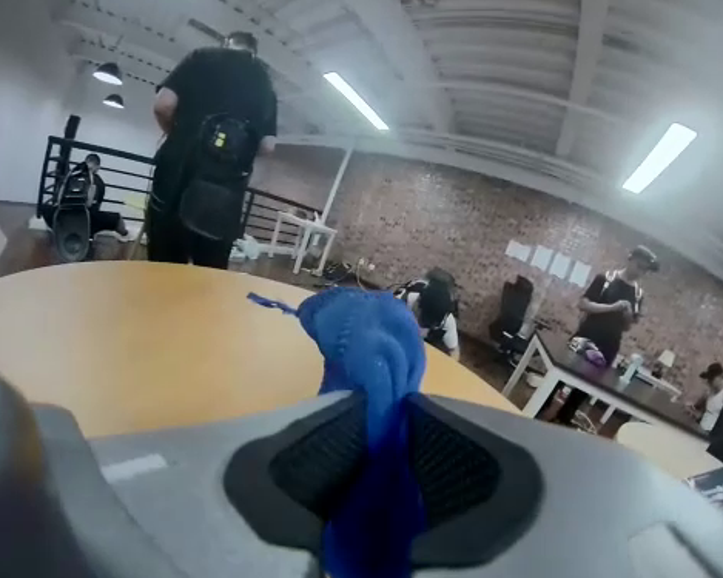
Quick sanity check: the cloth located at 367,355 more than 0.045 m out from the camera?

yes

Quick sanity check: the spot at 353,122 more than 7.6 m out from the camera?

no

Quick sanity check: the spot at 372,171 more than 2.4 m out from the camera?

yes

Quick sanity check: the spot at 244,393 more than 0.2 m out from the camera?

yes

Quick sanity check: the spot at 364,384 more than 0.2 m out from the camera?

no

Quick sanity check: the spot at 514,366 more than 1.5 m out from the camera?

yes

